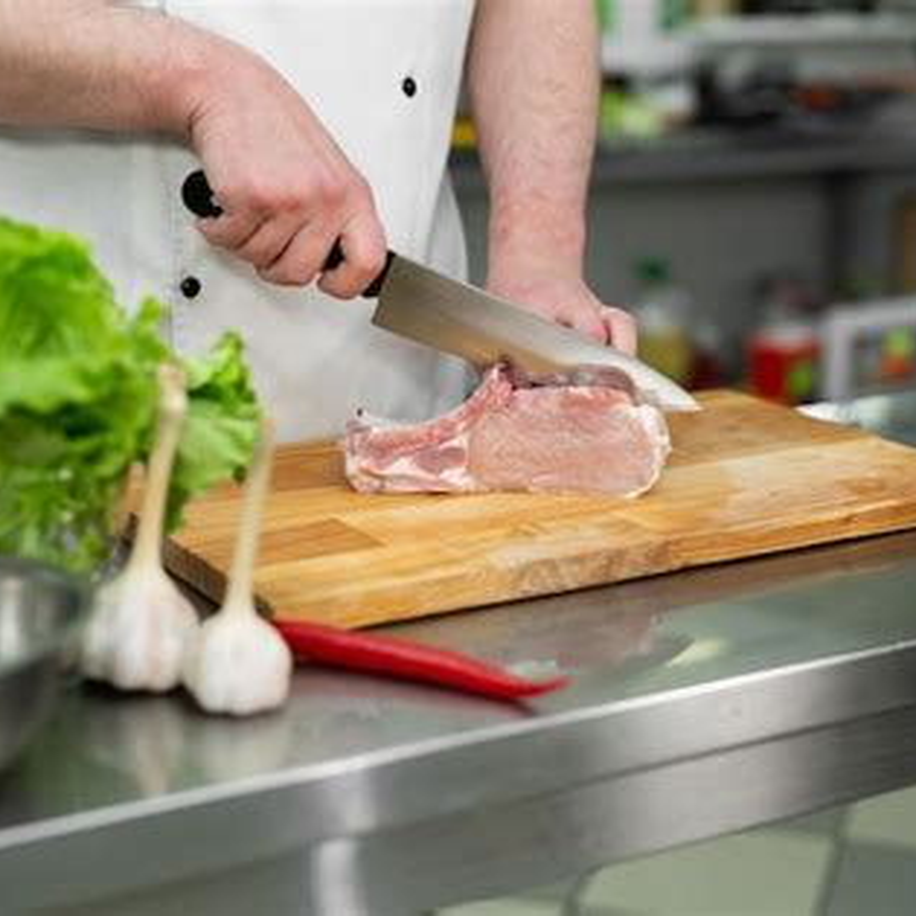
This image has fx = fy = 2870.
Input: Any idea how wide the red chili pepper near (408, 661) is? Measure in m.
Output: approximately 0.016 m
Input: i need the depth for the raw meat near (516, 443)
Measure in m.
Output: approximately 1.616 m
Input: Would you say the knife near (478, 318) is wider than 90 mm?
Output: no
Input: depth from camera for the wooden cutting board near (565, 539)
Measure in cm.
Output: approximately 152.6 cm
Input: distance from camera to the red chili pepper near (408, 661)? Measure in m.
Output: approximately 1.374 m
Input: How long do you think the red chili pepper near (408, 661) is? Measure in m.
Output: approximately 0.139 m
